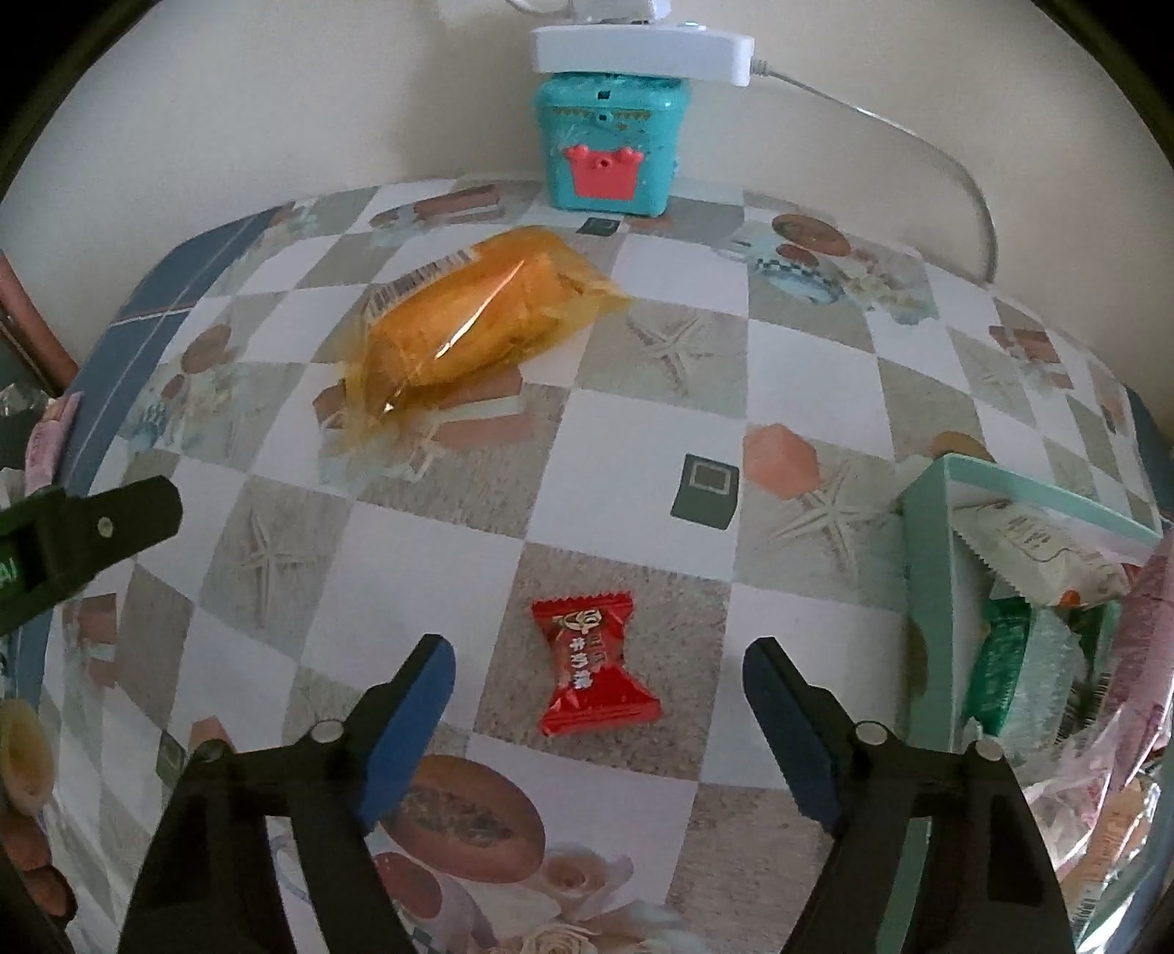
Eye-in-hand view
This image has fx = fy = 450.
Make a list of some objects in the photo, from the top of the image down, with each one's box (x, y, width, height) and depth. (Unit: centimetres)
1. orange packaged snack: [345, 227, 283, 193]; 14.0 cm
2. green storage box: [878, 455, 296, 499]; 10.2 cm
3. red wrapped candy: [532, 593, 130, 143]; 10.5 cm

